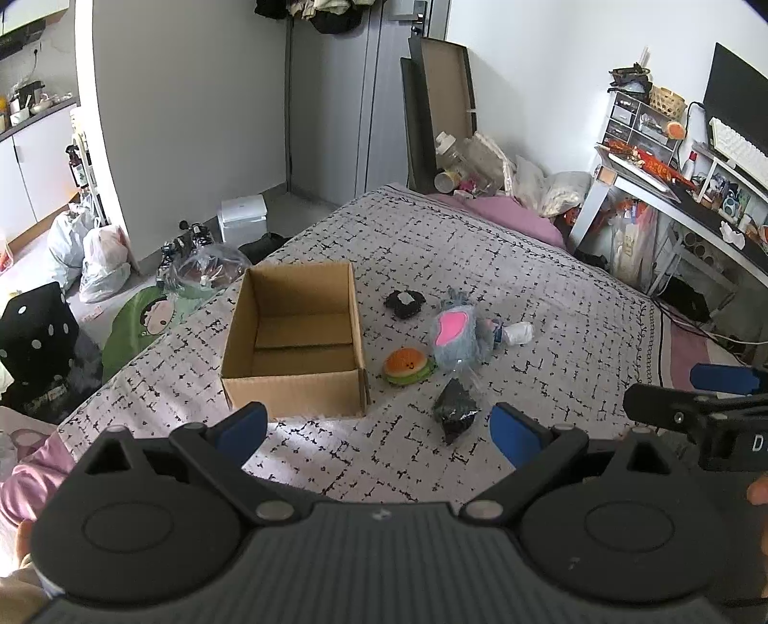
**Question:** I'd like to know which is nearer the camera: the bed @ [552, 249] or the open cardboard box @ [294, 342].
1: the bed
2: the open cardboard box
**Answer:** 2: the open cardboard box

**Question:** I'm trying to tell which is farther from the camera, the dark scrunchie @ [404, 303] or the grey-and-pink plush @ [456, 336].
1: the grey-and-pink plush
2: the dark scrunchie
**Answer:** 2: the dark scrunchie

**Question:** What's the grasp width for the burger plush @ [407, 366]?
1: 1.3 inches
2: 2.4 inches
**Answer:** 2: 2.4 inches

